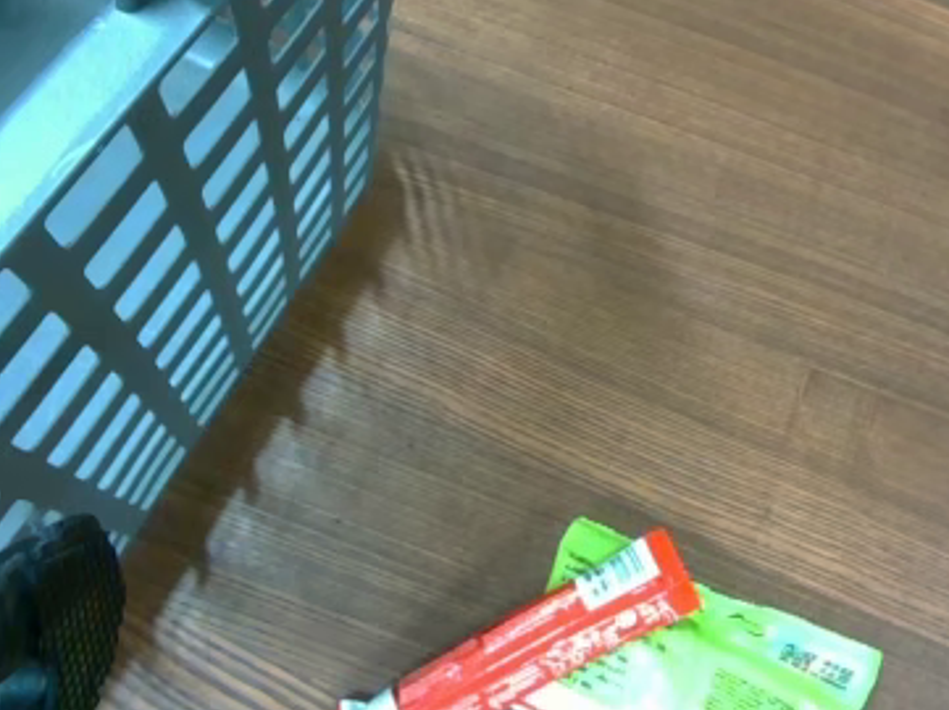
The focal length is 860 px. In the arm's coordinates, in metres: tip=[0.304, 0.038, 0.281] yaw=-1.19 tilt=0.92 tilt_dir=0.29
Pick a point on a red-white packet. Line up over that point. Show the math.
Red-white packet: at (632, 595)
Spot straight below the gripper: (457, 647)
Offset right in the picture ≈ 0.067 m
Offset up in the picture ≈ 0.019 m
Picture right, in the arm's axes = (cos(yaw), sin(yaw)) = (cos(-1.19), sin(-1.19)) = (0.372, -0.928)
Picture up, in the arm's axes = (-sin(yaw), cos(yaw)) = (0.928, 0.372)
Move = offset right * picture right + offset up * picture up = 0.067 * (0.372, -0.928) + 0.019 * (0.928, 0.372) = (0.043, -0.055) m
New position = tip + move = (0.304, 0.038) + (0.043, -0.055) = (0.347, -0.017) m
Distance to move = sqrt(0.043^2 + (-0.055)^2) = 0.070 m
Already lined up (within 0.02 m)? 0.070 >= 0.02, so no
